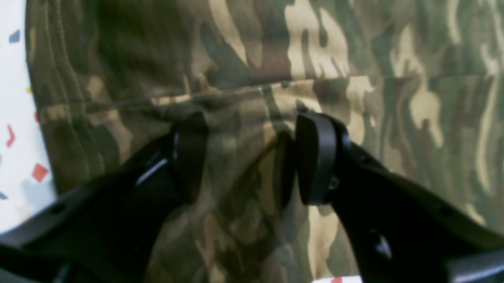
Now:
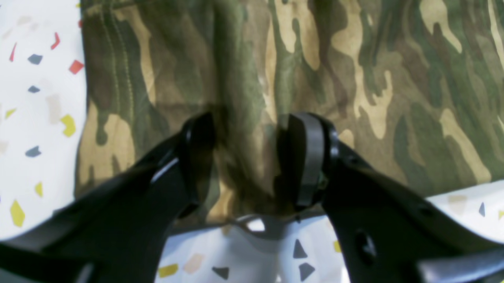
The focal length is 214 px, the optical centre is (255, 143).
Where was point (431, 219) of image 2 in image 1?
on the gripper
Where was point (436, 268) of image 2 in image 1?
on the gripper
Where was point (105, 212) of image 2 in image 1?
on the gripper
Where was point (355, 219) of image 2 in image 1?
on the gripper
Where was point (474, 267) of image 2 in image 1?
on the gripper
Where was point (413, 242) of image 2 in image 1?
on the gripper
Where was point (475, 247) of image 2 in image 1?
on the gripper
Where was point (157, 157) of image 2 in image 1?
on the gripper
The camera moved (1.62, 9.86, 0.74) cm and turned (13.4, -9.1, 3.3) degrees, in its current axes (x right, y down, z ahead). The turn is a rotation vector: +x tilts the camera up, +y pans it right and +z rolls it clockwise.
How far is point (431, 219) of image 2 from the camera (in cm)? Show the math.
Same point in image 1: it moves with the camera, so can't triangulate
Depth by eye ≈ 5.3 cm
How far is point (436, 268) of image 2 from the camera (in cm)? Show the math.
Same point in image 1: it moves with the camera, so can't triangulate
Depth by eye ≈ 4.2 cm
